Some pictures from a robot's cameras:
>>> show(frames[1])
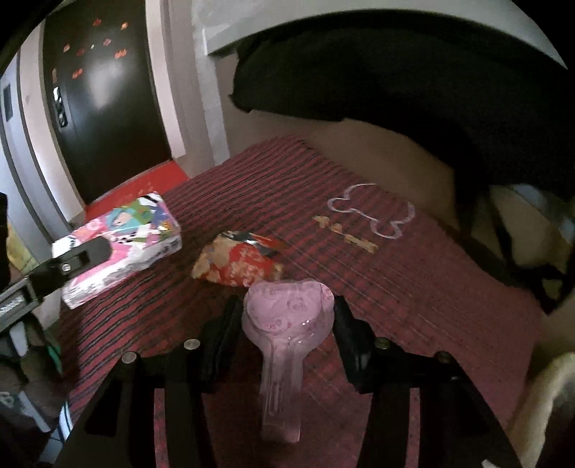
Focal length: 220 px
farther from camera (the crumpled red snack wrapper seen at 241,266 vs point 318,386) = The crumpled red snack wrapper seen at 241,266.
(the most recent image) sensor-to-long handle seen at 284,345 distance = 9.4 centimeters.
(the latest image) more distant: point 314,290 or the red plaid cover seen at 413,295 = The red plaid cover seen at 413,295.
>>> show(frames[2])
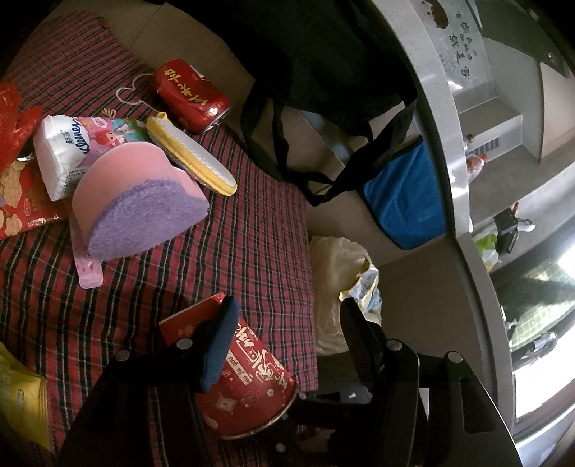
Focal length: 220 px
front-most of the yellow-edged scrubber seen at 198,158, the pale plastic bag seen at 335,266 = The yellow-edged scrubber.
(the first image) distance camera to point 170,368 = 6.1 centimeters.
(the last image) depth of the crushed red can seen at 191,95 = 18.8 centimeters.
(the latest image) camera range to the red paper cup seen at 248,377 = 10.9 centimeters.
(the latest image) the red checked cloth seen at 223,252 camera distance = 20.8 centimeters.
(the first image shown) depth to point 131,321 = 18.6 centimeters.
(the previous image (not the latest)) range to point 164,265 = 24.1 centimeters.
